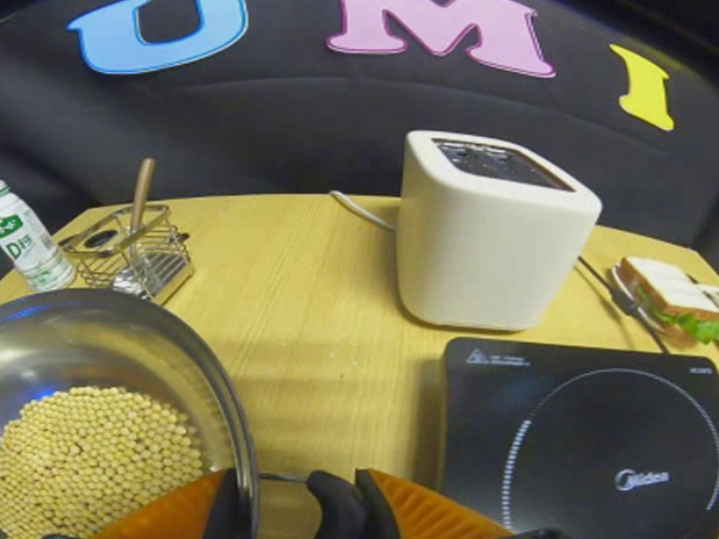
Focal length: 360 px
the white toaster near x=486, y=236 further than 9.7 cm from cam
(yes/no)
Yes
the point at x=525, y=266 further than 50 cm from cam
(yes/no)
No
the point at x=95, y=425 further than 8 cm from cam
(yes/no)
Yes
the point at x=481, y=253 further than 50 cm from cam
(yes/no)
No
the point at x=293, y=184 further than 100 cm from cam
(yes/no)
No
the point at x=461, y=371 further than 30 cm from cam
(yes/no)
No
